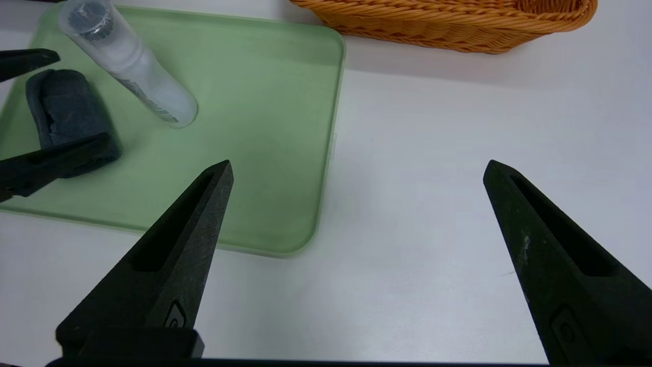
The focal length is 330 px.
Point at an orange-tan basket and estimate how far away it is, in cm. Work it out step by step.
Pixel: (447, 25)
Edges: (330, 27), (580, 27)
Apparent span = 580 - 330 = 250 px
Physical span ≈ 24.7 cm
Distance from the camera = focal length * physical span / apparent span = 330 * 24.7 / 250 = 32.6 cm
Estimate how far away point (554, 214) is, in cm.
8.9
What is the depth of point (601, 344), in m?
0.064
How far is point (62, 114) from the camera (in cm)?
32.7
